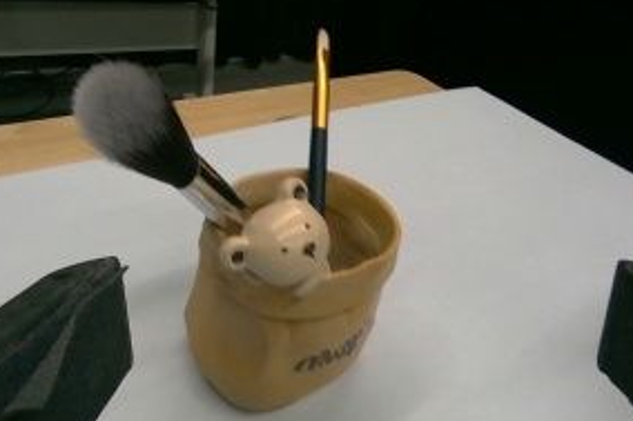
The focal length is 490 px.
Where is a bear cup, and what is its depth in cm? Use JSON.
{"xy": [275, 339], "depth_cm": 17.6}
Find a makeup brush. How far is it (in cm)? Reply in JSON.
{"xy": [123, 110], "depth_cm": 12.5}
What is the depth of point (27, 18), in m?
1.34
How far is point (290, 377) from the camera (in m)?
0.19
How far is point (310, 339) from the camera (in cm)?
18.1
